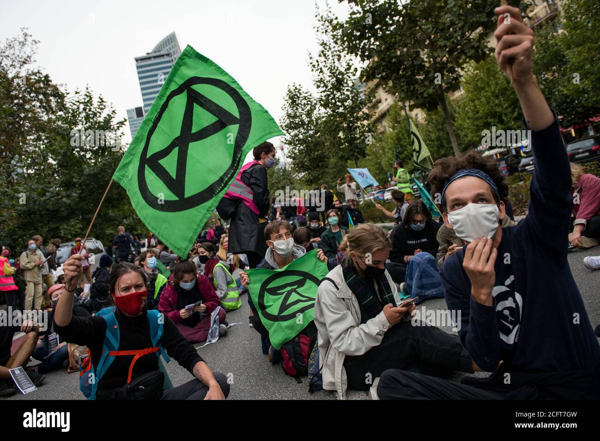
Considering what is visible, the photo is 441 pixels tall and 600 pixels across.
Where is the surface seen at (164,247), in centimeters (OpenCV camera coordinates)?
(-422, 84, 1196)

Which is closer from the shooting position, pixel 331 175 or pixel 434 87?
pixel 434 87

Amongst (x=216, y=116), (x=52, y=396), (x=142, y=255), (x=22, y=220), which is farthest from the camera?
(x=22, y=220)

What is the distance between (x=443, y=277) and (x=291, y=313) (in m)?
2.35

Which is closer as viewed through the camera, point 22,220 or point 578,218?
point 578,218

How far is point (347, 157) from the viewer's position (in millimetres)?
16859

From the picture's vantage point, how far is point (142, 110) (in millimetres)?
4922

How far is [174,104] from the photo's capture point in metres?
3.17

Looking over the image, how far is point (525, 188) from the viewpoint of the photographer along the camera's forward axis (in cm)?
1002

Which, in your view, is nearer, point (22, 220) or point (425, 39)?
point (425, 39)

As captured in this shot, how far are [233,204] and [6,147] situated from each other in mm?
19172

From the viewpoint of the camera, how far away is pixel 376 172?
5481 cm

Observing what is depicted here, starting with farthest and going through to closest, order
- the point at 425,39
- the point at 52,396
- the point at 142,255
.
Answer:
1. the point at 425,39
2. the point at 142,255
3. the point at 52,396

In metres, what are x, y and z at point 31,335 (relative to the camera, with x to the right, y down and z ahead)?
(-4.01, 1.72, 5.73)

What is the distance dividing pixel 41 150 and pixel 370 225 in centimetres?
2073

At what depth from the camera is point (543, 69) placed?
28688 millimetres

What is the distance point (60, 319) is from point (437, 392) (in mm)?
2286

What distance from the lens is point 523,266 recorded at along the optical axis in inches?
67.8

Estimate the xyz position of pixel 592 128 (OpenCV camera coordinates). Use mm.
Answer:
(19293, -6045, 25344)

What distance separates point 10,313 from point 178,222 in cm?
595

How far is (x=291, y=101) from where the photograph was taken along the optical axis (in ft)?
72.7

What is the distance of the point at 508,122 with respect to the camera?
30531mm

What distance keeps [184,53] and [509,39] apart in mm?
2657
